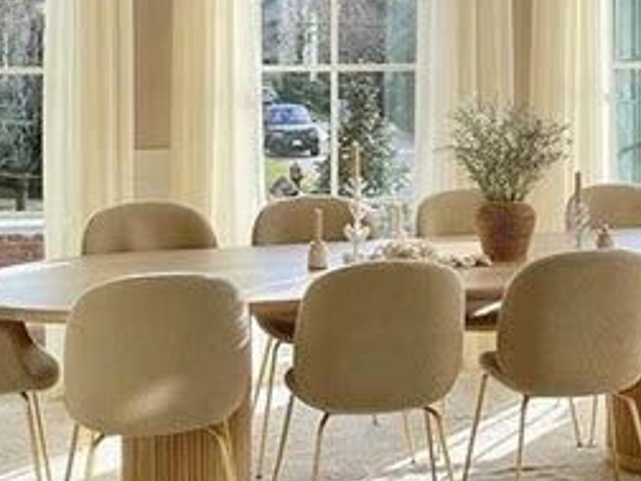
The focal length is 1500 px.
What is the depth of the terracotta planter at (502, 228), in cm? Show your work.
Edges: (506, 200), (506, 265)
True size ≈ 22.1 cm
Size in the image = 265 - 200 = 65 px
Distance from the camera = focal length × true size / size in the image = 1500 × 22.1 / 65 = 510.0 cm
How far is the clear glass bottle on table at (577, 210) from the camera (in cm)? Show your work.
Edges: (576, 172), (583, 248)
True size ≈ 26.7 cm
Size in the image = √((583 - 576)² + (248 - 172)²) = 76 px
Distance from the camera = focal length × true size / size in the image = 1500 × 26.7 / 76 = 527.0 cm
